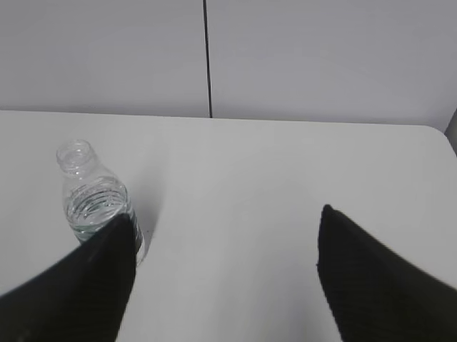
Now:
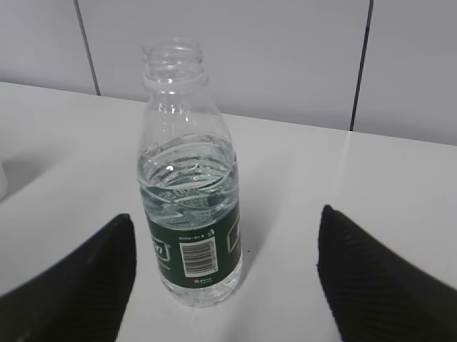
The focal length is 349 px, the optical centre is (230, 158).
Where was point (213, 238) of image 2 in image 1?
hidden
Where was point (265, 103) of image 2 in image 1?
[141, 97]
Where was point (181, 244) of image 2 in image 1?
hidden
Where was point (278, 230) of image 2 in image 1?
[165, 209]
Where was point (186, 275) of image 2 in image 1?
hidden
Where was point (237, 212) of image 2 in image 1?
[135, 217]
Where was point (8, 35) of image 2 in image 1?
out of view
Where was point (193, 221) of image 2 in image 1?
hidden
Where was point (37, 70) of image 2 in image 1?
out of view
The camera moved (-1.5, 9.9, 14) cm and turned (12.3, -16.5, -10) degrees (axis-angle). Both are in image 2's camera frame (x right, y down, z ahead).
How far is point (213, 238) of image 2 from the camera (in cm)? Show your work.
Match in image 1: hidden, so can't triangulate
Depth by eye: about 21.2 cm
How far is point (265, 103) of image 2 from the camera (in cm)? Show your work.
Match in image 1: (141, 97)
Lens distortion: small
Corrected for the turn = (141, 97) rotated by (-12.3, 16.5, 10) degrees = (249, 168)
Disparity in y = 168 - 103 = 65 px
Pixels from centre = 168 - 158 = 10 px
Depth = (focal length * move down - pixels from centre * move ahead) / disparity = (349 * 9.9 - 10 * 14) / 65 = (3455.1 - 140) / 65 = 3315.1 / 65 = 51.0 cm
